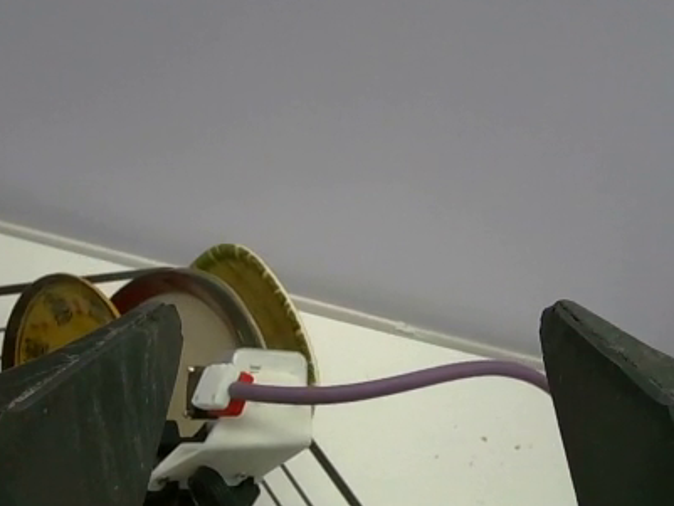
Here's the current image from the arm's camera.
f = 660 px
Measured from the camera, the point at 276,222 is 79.5 cm away.
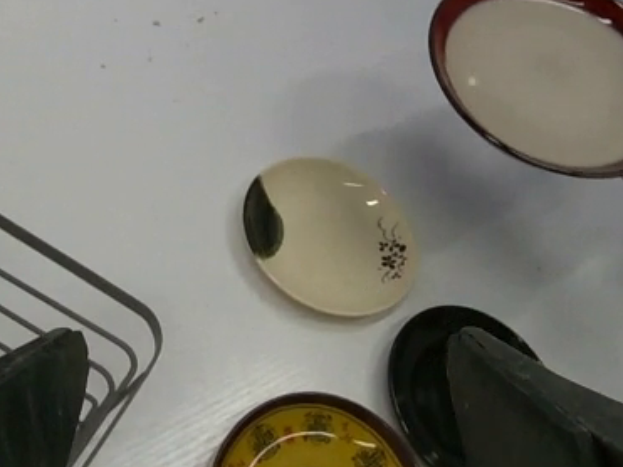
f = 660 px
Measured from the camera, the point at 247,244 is 50.1 cm away.
